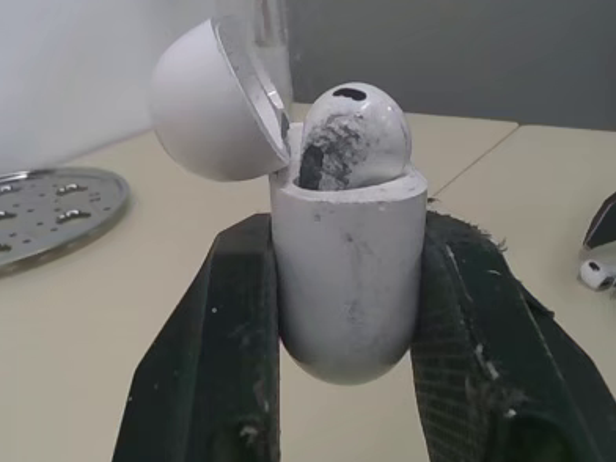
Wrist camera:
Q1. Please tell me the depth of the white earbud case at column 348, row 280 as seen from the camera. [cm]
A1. 7.7 cm

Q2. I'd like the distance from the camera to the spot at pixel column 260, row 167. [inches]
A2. 3.1 in

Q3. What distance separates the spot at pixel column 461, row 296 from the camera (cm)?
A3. 7.1 cm

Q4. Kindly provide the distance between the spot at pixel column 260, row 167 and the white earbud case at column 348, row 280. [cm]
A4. 1.8 cm

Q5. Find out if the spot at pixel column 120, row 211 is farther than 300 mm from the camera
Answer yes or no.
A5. yes

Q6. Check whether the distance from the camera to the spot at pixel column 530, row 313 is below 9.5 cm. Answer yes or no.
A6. yes

